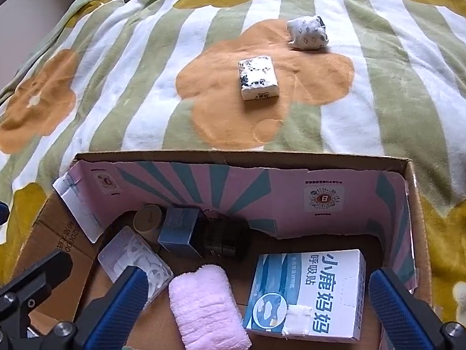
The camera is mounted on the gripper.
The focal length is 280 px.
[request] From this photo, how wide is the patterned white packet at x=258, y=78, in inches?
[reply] I'd say 1.8 in.
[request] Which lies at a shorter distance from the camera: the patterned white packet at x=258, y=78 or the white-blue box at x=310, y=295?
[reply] the white-blue box
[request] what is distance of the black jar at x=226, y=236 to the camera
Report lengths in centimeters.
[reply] It's roughly 23.5 cm from the lens.
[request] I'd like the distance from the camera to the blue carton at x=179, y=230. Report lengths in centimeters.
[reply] I'd say 23.8 cm.
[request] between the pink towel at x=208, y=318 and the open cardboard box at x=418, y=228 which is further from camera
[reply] The pink towel lies farther out.
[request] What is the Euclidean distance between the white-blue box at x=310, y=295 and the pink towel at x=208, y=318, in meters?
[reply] ~0.075 m
